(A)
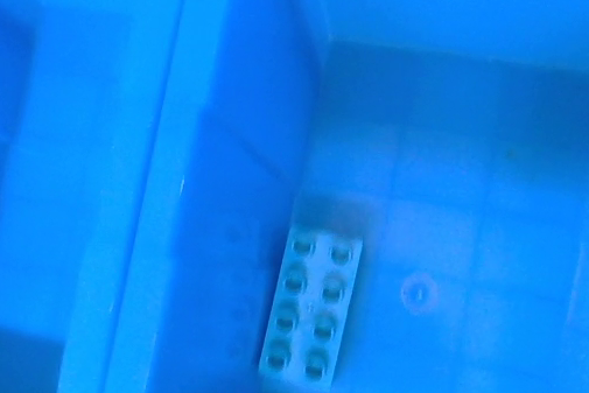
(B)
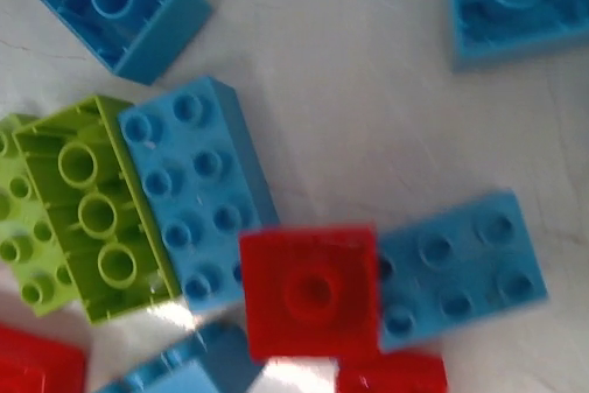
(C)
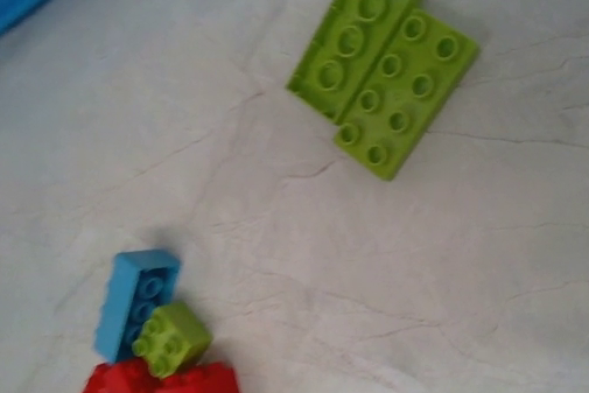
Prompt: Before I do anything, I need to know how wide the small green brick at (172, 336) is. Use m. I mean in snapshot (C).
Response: ~0.038 metres.

